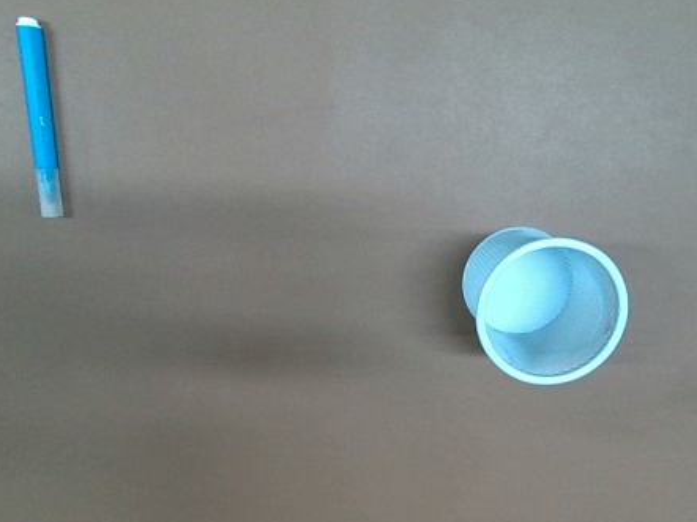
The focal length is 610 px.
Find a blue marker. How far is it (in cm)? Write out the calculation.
Position in the image: (27, 29)
Opposite edges: (28, 18), (55, 217)
Size in pixels = √((55 - 28)² + (217 - 18)²) = 201 px
Physical size ≈ 13.1 cm
Distance from the camera = focal length × physical size / size in pixels = 610 × 13.1 / 201 = 39.8 cm
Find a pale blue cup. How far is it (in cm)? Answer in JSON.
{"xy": [546, 297], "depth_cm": 45.2}
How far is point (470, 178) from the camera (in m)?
0.43
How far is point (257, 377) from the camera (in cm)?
48.6
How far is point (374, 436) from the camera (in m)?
0.50
